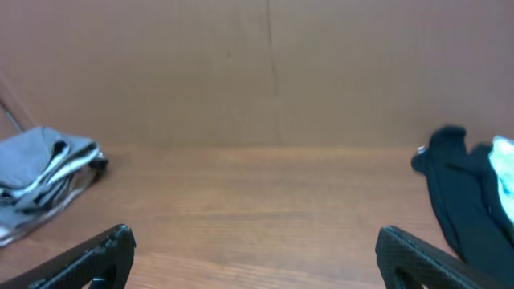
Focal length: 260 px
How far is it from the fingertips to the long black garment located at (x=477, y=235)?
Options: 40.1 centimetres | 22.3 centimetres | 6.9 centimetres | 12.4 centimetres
40.1 centimetres
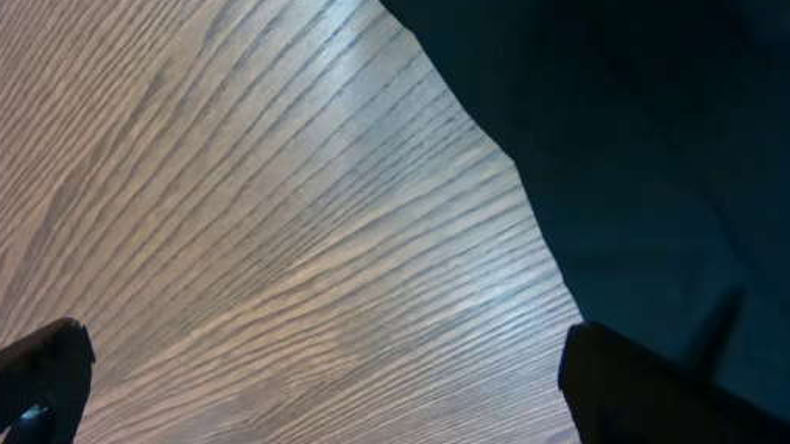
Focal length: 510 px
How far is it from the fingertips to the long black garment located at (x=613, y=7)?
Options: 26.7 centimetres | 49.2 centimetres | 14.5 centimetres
14.5 centimetres
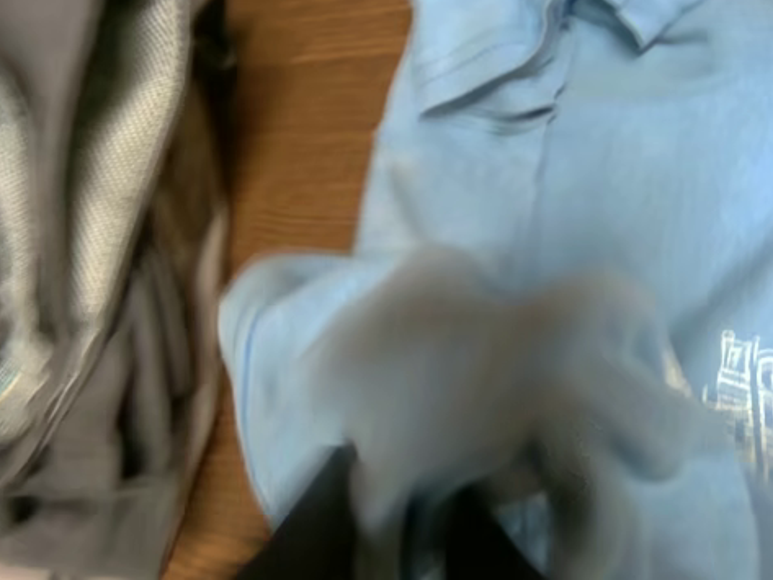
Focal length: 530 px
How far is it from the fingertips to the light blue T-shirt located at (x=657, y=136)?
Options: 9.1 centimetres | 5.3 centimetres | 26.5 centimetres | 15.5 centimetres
15.5 centimetres
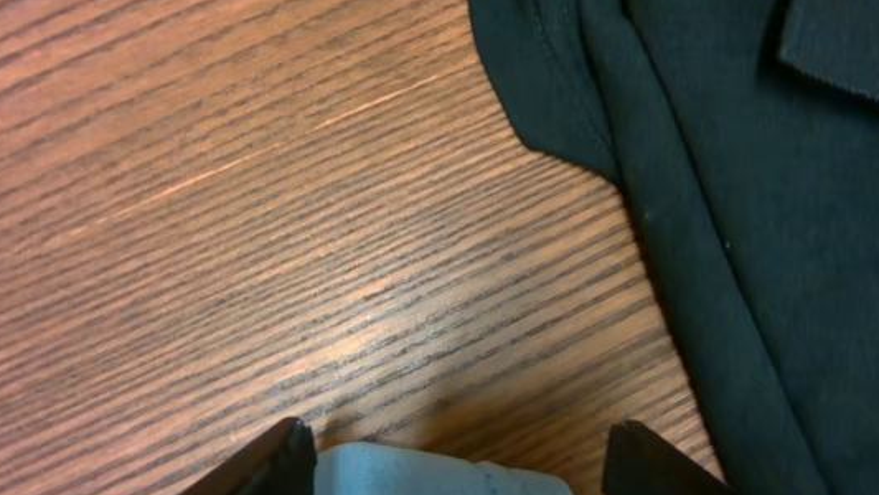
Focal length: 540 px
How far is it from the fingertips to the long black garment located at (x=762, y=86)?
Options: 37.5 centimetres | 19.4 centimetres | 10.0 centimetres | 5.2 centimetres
10.0 centimetres
